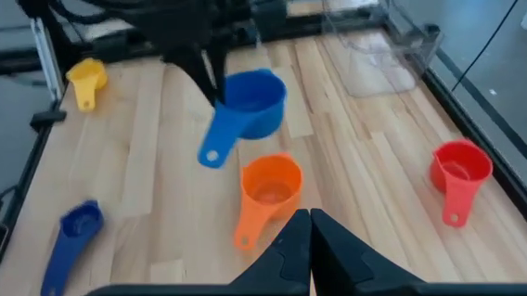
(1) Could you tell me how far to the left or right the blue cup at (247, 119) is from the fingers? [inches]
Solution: left 1.9 inches
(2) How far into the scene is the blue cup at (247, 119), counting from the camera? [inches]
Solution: 12.1 inches
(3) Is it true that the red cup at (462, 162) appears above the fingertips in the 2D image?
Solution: yes
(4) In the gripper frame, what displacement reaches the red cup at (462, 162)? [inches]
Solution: right 10.5 inches, then down 3.9 inches, then forward 13.6 inches
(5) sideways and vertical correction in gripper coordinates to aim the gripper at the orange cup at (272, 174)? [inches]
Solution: left 1.1 inches, then down 4.4 inches
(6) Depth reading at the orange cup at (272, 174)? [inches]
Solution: 17.8 inches
